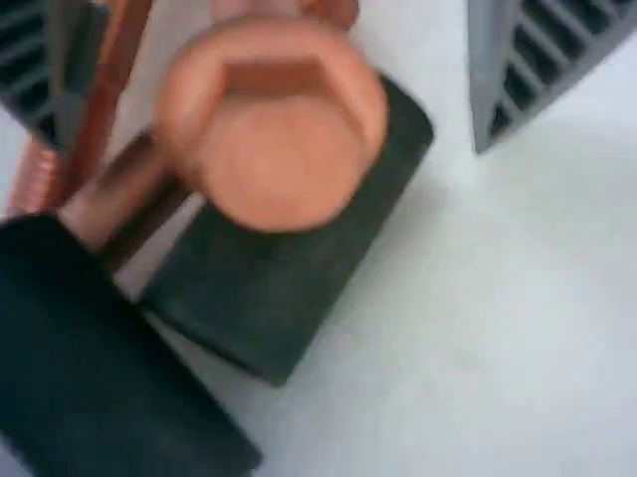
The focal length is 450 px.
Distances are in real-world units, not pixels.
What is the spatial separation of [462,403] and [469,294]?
4.5 centimetres

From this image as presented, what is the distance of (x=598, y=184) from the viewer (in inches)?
5.92

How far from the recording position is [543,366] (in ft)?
0.567

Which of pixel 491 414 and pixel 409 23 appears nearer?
pixel 409 23

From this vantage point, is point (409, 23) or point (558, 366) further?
point (558, 366)

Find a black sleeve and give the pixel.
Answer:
[289, 288]

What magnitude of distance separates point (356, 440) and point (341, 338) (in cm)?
4.5

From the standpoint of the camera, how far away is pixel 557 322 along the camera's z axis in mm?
166

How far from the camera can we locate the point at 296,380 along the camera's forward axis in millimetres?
152

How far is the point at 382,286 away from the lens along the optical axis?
0.149m

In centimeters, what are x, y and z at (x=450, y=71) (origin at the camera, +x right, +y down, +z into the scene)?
(3.8, -4.8, 13.0)

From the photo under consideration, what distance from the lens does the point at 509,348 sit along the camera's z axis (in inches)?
6.58

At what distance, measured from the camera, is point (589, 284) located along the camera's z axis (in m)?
0.164

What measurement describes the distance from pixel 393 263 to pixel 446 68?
61mm

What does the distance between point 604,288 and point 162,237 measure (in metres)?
0.155

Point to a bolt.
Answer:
(274, 129)

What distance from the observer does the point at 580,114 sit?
142 mm

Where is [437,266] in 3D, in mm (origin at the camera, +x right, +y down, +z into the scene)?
(40, 10, 151)
